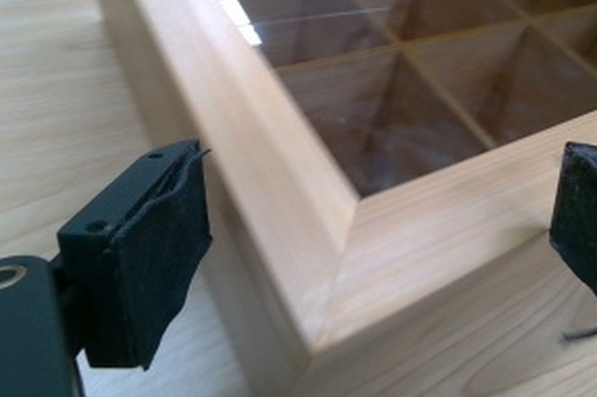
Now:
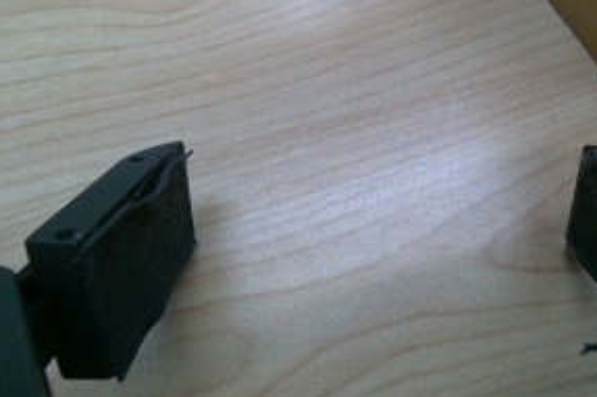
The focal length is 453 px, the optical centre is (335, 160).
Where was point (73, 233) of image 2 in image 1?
on the gripper
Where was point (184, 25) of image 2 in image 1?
out of view
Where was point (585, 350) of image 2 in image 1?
moved
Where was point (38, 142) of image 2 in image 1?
out of view
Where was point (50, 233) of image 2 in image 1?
on the gripper
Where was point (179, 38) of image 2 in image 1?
out of view
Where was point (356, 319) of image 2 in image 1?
out of view
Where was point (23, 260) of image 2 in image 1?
on the gripper
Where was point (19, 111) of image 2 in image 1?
out of view
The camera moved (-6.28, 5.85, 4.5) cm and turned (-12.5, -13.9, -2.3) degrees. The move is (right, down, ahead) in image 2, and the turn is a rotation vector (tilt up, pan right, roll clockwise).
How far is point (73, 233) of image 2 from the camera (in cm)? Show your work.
In image 1: it moves with the camera, so can't triangulate
Depth by eye ≈ 6.0 cm
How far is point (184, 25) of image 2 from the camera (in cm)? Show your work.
In image 1: out of view, so can't triangulate
Depth by eye ≈ 12.7 cm
